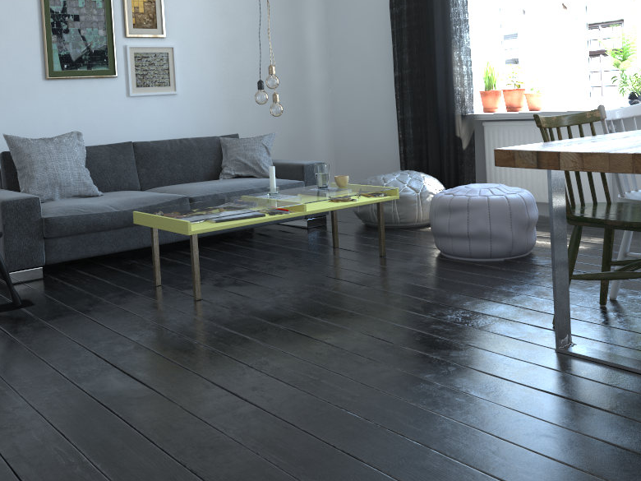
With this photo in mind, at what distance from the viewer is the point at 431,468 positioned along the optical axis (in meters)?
1.91

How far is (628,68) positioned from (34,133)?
4227mm

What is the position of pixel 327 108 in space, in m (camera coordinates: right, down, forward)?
(0.07, -1.26, 6.87)

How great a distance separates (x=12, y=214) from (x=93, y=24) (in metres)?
1.97

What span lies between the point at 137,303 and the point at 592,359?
206 cm

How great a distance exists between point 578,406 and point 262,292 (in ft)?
5.85

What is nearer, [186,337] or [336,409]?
[336,409]

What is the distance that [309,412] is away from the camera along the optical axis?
7.41 feet

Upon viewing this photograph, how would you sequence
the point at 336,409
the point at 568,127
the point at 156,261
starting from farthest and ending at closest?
the point at 156,261
the point at 568,127
the point at 336,409

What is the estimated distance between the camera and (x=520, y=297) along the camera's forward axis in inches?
132

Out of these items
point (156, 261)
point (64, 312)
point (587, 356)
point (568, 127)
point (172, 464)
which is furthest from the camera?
point (156, 261)

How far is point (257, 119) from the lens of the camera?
251 inches

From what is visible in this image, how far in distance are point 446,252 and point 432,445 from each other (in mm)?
2279

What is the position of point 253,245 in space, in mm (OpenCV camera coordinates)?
(-448, 30, 4885)

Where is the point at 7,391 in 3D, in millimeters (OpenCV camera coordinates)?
(-1064, 509, 2525)

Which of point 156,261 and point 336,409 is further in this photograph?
point 156,261

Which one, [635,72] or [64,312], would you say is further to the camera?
[635,72]

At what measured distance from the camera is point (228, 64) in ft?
20.1

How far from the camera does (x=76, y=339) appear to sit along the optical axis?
120 inches

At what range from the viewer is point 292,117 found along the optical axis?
6615 mm

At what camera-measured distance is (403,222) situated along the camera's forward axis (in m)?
5.18

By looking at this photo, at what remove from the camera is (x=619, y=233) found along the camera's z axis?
183 inches

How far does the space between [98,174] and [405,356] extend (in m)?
3.13
